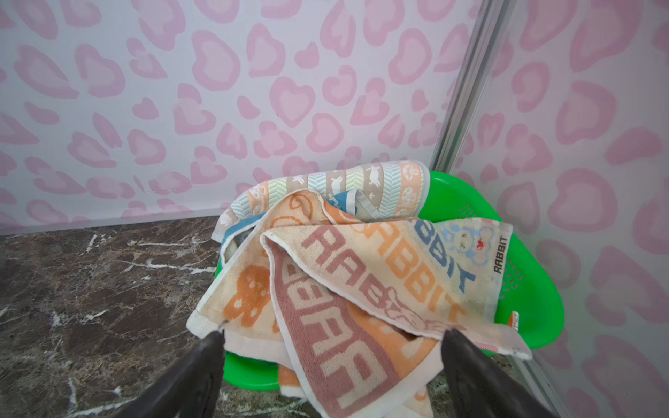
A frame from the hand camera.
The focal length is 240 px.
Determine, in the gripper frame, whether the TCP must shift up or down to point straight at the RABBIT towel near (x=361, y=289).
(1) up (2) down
2
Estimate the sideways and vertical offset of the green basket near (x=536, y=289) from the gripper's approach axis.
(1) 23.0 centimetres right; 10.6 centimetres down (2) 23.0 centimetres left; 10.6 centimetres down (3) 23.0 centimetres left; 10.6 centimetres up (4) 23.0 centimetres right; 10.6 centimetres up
1
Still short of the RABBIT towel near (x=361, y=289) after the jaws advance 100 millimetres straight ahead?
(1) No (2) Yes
2
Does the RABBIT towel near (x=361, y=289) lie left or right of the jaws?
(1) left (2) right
2
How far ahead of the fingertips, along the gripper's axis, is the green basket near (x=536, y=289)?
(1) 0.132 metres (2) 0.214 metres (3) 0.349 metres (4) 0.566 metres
1
